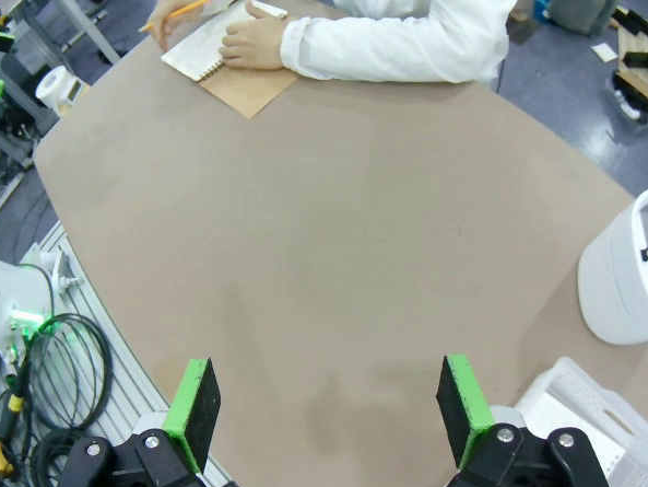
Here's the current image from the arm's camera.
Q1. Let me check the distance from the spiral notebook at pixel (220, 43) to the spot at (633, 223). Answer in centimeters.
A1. 66.9 centimeters

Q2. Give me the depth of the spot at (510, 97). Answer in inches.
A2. 60.5 inches

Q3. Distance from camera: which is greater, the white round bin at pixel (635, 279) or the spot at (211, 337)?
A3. The spot at (211, 337)

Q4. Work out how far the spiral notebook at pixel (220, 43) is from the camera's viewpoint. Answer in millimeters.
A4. 630 millimeters

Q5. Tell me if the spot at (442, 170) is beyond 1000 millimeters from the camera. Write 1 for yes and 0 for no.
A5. 0

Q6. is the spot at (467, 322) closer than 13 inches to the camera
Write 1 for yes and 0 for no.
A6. 0

